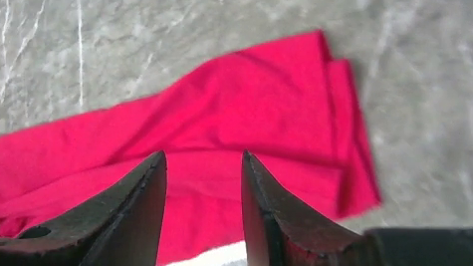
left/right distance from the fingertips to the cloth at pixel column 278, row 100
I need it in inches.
2.2 inches right

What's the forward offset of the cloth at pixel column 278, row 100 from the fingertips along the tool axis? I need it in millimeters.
Around 138 millimeters

